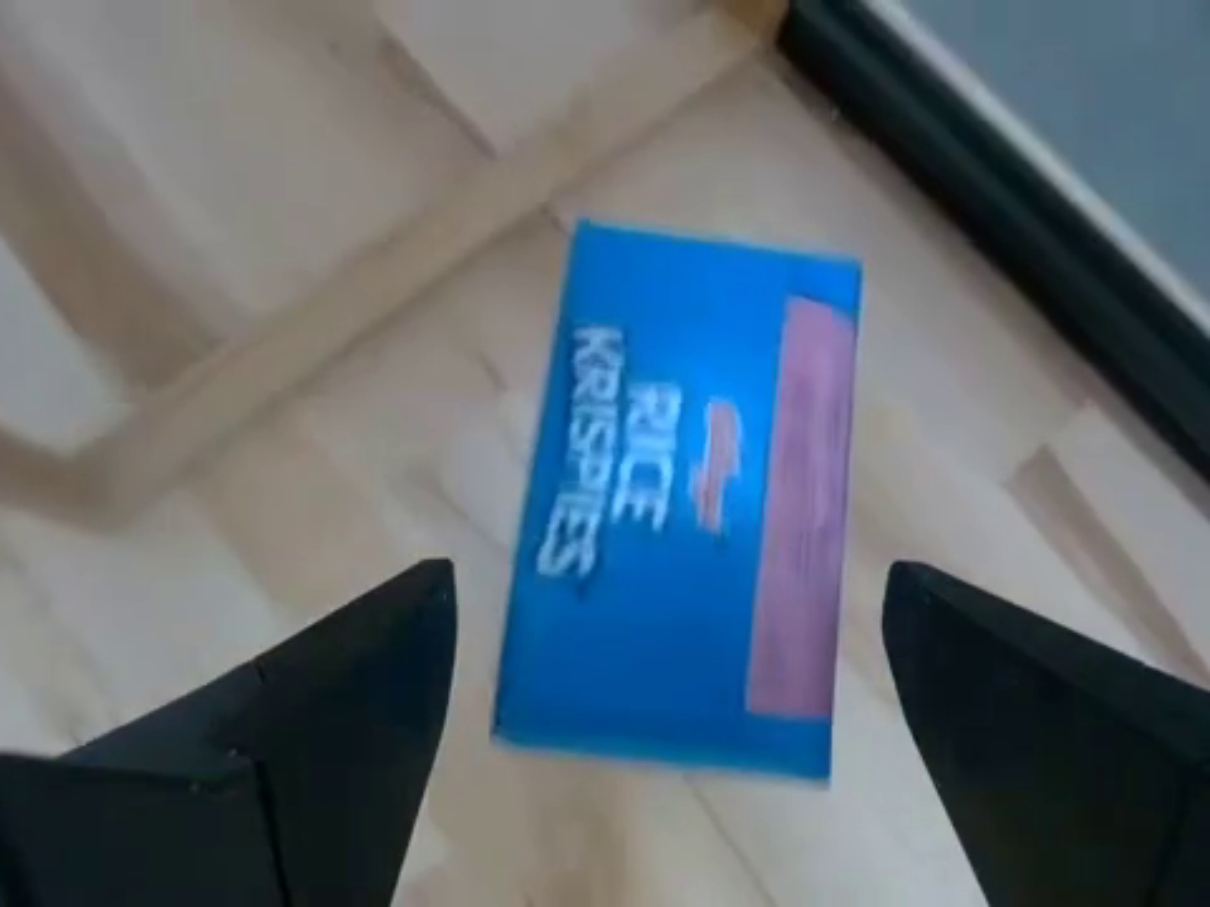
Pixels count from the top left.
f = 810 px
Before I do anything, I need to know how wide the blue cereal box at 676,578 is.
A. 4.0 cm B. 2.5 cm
A
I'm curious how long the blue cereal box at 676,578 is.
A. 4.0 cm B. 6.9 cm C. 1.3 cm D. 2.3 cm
B
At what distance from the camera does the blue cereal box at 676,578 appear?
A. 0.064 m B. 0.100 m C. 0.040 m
B
